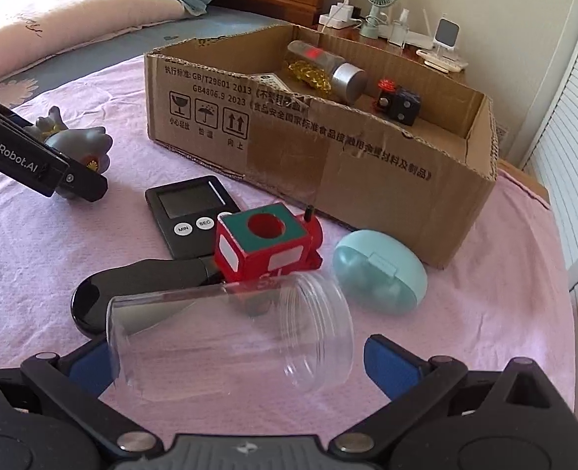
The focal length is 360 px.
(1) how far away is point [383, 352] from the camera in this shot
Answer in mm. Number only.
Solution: 117
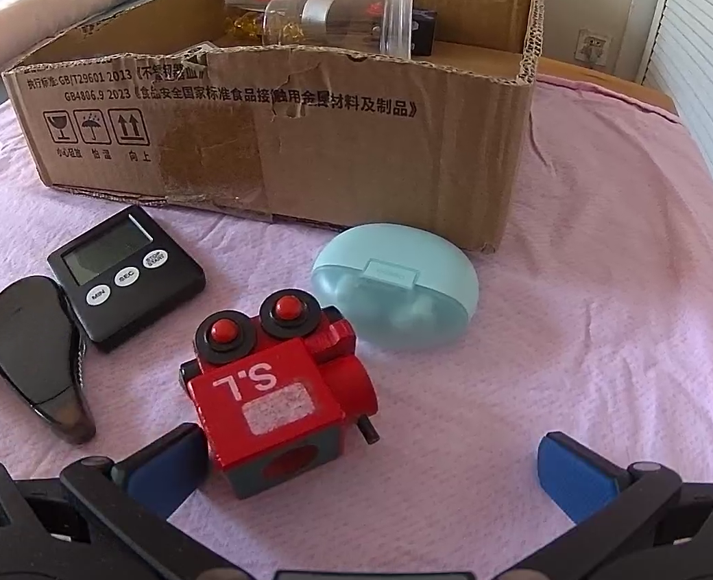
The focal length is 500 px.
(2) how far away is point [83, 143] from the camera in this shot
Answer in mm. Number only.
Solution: 219
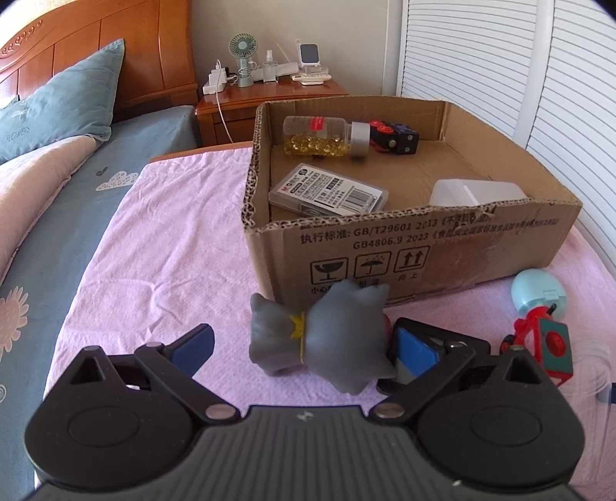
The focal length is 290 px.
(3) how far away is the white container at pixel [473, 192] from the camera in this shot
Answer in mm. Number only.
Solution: 182
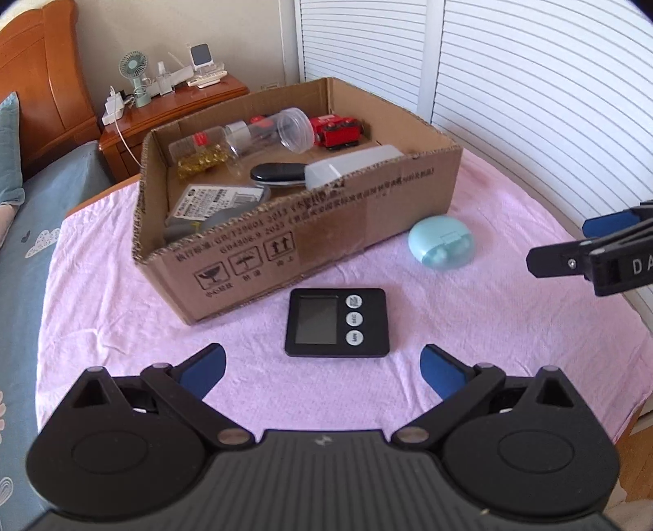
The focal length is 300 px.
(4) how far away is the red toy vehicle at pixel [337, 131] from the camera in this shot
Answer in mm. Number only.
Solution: 308
